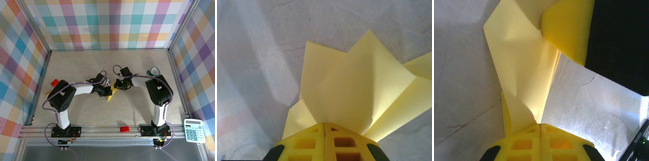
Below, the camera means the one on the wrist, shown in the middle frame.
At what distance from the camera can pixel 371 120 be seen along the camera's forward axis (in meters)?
0.072

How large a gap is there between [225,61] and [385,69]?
19.0cm

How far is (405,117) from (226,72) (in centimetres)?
20.4

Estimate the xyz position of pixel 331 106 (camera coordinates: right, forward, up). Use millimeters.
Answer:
(5, 85, -16)

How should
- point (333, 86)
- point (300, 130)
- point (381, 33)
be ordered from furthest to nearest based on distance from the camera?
1. point (300, 130)
2. point (333, 86)
3. point (381, 33)

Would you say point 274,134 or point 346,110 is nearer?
point 346,110

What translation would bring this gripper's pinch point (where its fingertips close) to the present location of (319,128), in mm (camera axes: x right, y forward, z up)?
(-4, -11, 6)

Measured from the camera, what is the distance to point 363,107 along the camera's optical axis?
0.073 metres

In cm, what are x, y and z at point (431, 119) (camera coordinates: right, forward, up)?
(4.7, 5.7, -1.7)

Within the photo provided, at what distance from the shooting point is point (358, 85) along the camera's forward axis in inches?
2.83

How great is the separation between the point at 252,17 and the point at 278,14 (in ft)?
0.112

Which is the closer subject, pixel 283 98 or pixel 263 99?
pixel 283 98

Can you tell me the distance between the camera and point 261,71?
12.6cm

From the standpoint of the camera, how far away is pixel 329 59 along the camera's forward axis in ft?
0.261

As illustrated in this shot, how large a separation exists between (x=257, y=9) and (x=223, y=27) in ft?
0.239

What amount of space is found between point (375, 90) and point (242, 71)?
0.144 metres

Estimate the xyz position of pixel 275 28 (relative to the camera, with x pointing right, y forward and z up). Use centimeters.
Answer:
(-3.7, 10.1, 4.0)

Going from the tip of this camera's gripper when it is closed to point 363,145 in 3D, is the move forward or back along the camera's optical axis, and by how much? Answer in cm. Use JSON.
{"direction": "back", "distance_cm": 3.1}

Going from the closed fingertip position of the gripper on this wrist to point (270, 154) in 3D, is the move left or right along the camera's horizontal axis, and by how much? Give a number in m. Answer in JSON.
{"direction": "left", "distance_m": 0.024}

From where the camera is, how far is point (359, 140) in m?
0.067

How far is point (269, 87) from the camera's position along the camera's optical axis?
0.124 meters

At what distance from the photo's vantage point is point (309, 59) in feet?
0.290

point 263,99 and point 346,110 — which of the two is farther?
point 263,99

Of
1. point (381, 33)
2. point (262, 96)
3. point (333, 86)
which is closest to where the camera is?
point (381, 33)

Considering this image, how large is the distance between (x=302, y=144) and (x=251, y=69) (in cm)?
10.1

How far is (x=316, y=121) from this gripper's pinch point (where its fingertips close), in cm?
0.9

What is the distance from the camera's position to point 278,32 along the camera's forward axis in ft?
0.326
